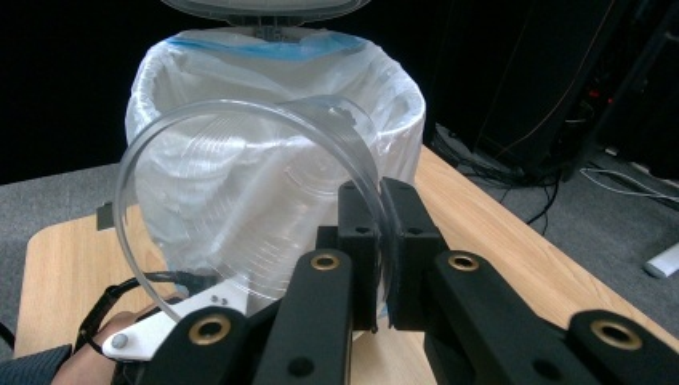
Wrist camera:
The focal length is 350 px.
depth to point [670, 263]:
1.26 meters
camera range to point [492, 141]:
1.58 meters
camera-to-point [345, 82] distance:
0.32 meters
viewer distance to point [466, 260]:
0.07 meters
direct distance point [670, 263]–point [466, 260]:
1.68 meters
point [602, 154] z distance from camera:
1.89 meters
